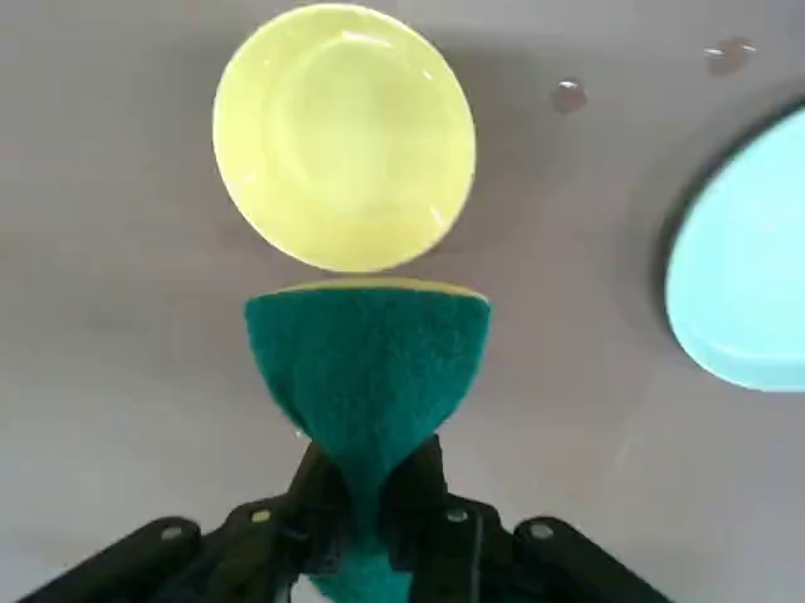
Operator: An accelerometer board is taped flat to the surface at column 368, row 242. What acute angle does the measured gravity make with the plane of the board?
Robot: around 19 degrees
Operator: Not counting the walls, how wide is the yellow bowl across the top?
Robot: around 112 millimetres
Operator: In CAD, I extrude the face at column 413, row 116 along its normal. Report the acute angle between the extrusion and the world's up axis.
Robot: around 21 degrees
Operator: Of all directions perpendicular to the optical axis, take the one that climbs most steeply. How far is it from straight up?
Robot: around 59 degrees
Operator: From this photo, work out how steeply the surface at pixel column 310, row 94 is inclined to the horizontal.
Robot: around 6 degrees
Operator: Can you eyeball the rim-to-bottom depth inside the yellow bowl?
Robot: around 40 millimetres
